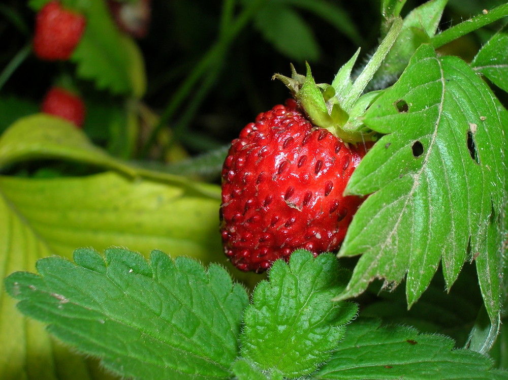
(1) Find the distance between the serrated leaf at (x=287, y=32) and the camera. (Unit: inches) Number only.
Solution: 6
(2) Find the distance between the green stalk at (x=372, y=66) and the camera. (Unit: inches) Number only.
Solution: 3
(3) Find the distance between the ripe strawberry at (x=286, y=189) and the camera. (Unit: inches) Number only.
Solution: 3
(4) Find the distance between point (x=322, y=325) and the camera. (Unit: inches) Number only.
Solution: 3
